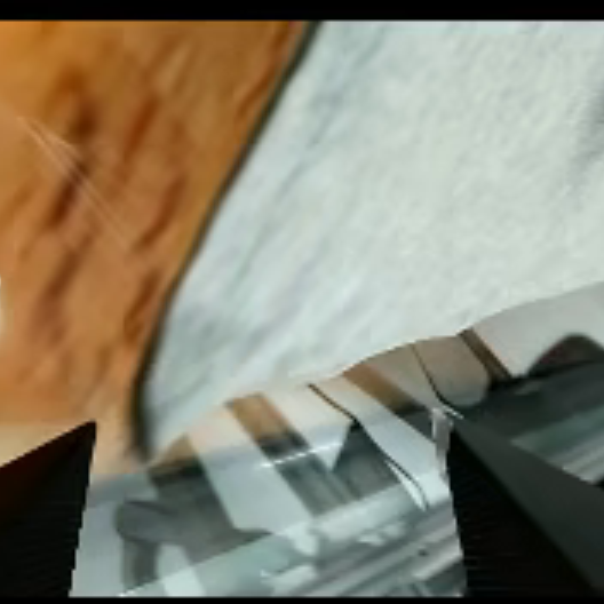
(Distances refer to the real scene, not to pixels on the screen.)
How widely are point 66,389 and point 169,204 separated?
0.175 feet

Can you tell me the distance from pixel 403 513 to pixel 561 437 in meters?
0.172

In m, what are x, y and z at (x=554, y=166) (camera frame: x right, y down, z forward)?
(0.077, -0.042, 0.258)

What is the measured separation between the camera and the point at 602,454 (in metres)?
0.733

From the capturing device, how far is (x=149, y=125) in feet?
0.517

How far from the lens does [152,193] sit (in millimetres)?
169

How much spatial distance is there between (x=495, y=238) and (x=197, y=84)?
0.453 ft

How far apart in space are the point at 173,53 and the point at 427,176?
9.0 cm

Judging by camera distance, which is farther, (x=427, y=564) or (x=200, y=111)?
(x=427, y=564)

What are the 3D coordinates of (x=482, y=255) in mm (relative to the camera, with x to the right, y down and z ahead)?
(58, -15, 270)

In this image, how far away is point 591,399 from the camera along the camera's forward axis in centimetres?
55.7

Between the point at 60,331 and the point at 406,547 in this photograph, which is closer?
the point at 60,331

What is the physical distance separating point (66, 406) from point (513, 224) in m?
0.152

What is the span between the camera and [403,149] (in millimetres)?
206

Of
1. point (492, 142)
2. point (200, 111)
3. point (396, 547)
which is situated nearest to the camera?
point (200, 111)

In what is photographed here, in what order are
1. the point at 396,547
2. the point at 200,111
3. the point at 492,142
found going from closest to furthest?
the point at 200,111
the point at 492,142
the point at 396,547

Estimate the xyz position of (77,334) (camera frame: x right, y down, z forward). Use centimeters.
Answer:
(-5.0, 0.7, 18.2)

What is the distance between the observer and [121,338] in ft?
0.629

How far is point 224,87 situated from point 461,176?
0.089 meters

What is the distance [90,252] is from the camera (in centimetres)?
16.9

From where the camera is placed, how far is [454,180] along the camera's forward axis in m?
0.228

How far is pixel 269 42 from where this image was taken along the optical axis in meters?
0.162
